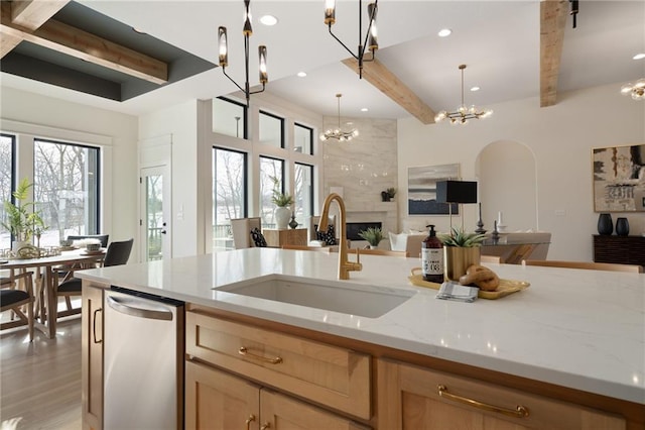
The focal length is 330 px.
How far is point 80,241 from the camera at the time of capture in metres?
4.25

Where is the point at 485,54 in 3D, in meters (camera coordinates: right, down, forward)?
(2.23, -2.20, 4.54)

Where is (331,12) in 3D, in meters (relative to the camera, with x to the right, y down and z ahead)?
(0.04, -0.96, 1.58)

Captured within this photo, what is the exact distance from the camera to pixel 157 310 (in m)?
1.25

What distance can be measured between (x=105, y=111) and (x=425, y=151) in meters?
6.23

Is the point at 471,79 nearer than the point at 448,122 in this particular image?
Yes

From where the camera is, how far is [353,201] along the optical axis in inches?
305

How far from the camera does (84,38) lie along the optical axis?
3.63 metres

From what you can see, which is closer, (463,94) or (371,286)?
(371,286)

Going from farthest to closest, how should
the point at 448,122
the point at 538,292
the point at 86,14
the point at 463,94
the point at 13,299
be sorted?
the point at 448,122, the point at 463,94, the point at 86,14, the point at 13,299, the point at 538,292

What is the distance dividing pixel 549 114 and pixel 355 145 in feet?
12.6

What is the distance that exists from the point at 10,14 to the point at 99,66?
1597mm

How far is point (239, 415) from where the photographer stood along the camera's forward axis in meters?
1.07

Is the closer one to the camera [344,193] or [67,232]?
[67,232]

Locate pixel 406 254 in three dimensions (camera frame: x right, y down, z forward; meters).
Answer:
(0.56, 0.26, 2.19)

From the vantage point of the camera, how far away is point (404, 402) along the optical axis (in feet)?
2.58

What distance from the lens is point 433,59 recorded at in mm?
4668

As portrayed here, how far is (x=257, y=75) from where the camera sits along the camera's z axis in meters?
4.29

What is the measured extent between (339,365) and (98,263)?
424 cm

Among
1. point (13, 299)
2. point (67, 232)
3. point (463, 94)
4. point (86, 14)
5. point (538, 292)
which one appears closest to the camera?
point (538, 292)

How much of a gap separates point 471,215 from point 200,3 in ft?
20.5

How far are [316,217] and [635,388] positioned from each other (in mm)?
6313

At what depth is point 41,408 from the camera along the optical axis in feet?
6.79
